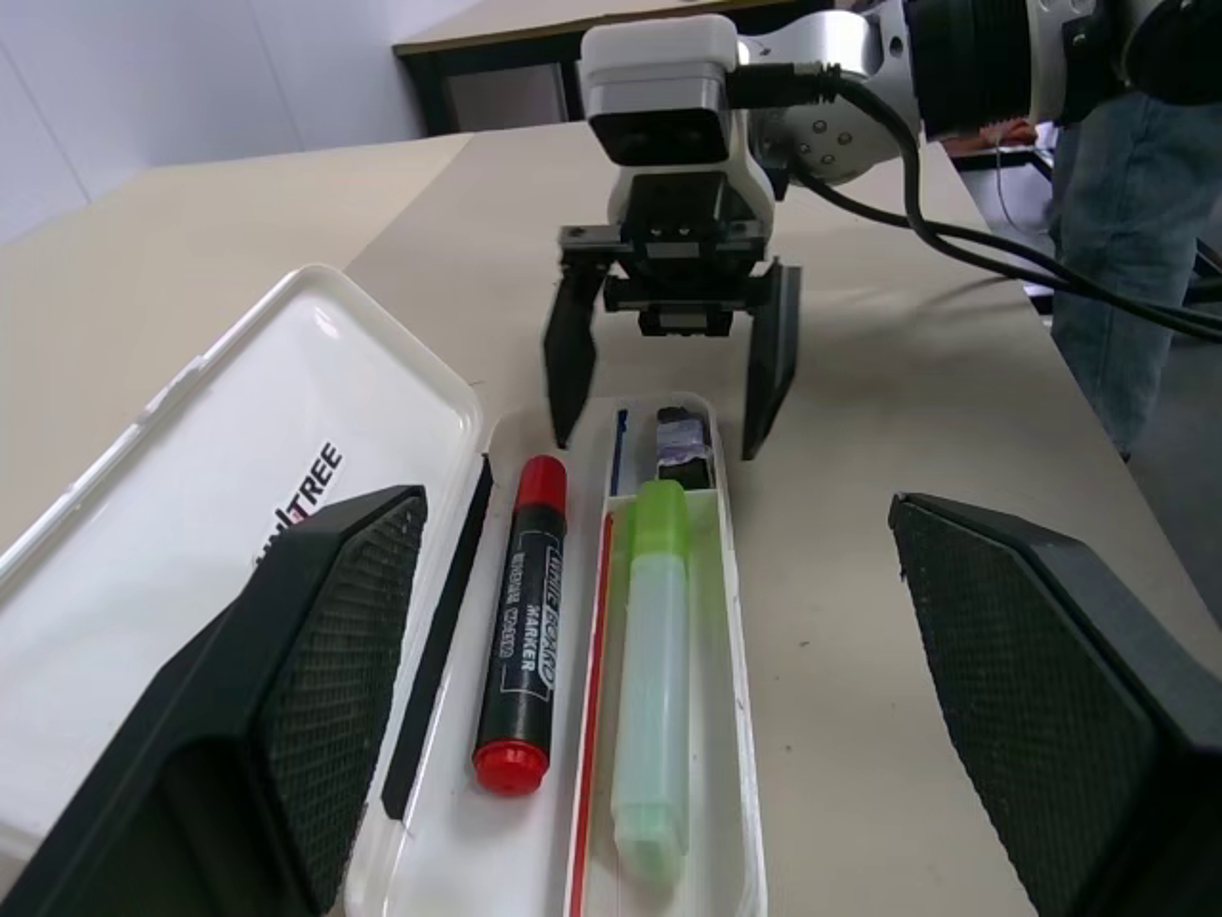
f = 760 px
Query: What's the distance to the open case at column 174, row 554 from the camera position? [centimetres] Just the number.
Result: 17.4
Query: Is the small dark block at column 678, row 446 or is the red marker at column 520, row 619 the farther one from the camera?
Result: small dark block
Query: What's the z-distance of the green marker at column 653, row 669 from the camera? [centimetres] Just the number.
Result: 19.4
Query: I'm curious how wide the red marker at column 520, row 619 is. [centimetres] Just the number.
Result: 1.7
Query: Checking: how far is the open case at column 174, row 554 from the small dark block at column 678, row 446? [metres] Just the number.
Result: 0.163
